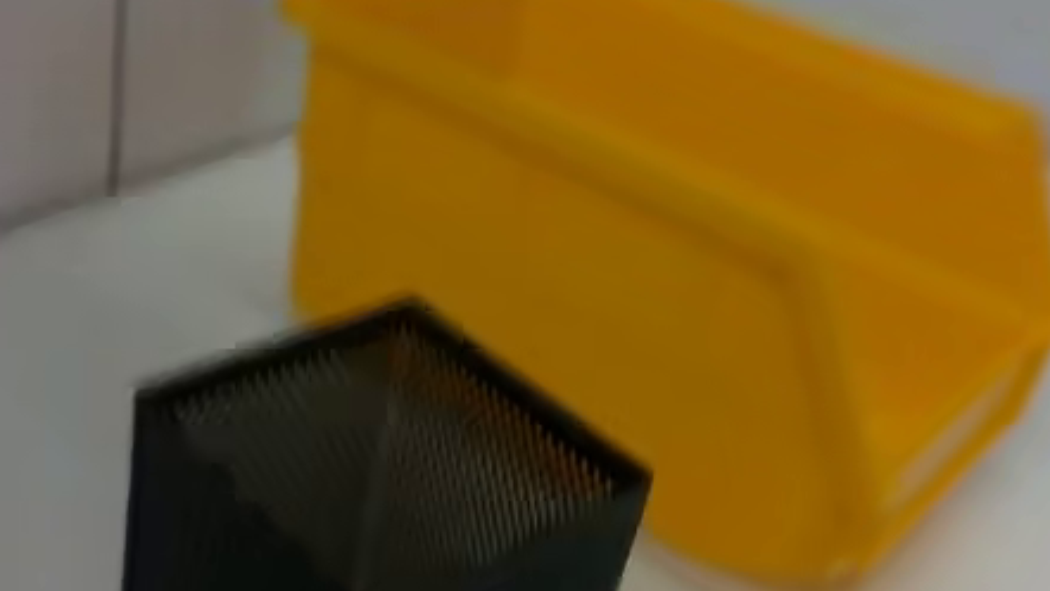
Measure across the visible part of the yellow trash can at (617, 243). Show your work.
Real size: about 23.9 cm
Endpoints: (301, 126), (1029, 397)
Size in pixels = sqrt((1029 - 301)^2 + (397 - 126)^2) = 777 px
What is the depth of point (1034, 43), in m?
0.725
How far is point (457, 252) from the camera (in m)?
0.432
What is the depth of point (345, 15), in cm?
42.1
